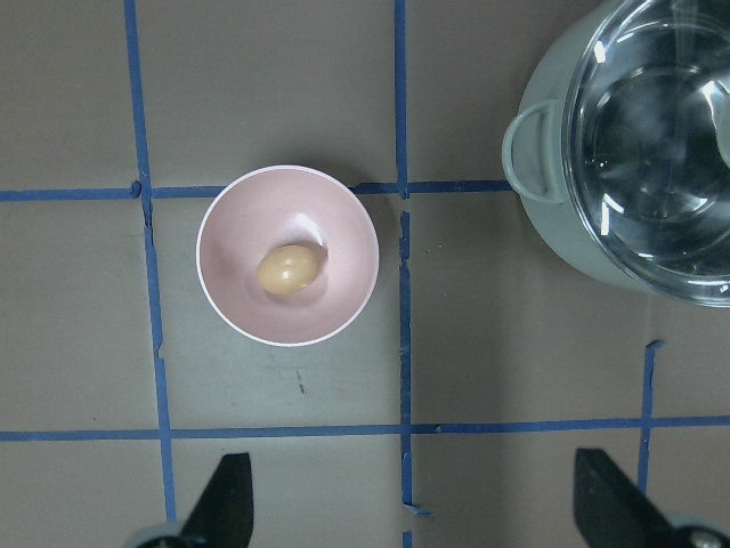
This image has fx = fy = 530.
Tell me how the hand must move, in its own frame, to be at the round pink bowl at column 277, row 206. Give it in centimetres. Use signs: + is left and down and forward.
(9.7, -8.4, 33.2)
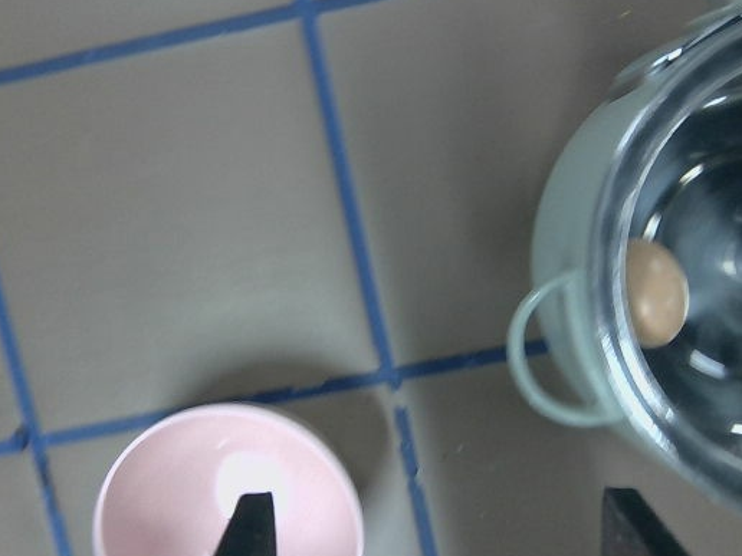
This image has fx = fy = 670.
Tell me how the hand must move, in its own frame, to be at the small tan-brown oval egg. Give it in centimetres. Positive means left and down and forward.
(-12.9, -3.7, 19.7)
